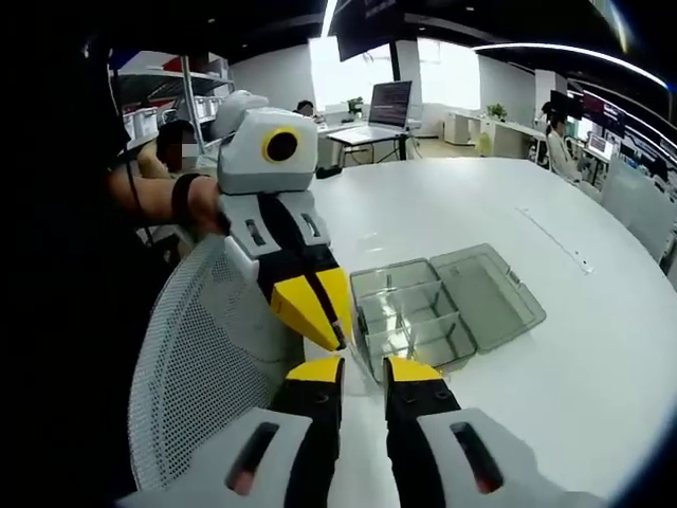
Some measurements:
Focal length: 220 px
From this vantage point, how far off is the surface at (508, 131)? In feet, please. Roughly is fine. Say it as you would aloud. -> nine feet
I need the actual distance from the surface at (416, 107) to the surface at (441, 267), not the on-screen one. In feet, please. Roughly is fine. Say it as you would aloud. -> sixteen feet
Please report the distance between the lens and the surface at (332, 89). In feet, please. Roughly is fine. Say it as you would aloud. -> eleven feet
